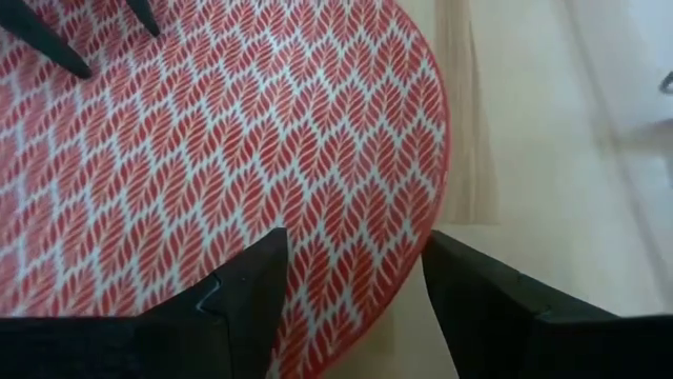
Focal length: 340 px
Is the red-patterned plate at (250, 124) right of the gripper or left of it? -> left
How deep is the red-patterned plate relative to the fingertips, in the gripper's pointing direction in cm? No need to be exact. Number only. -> 4
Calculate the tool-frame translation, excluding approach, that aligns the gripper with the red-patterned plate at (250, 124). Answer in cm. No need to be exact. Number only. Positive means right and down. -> [-4, -3]
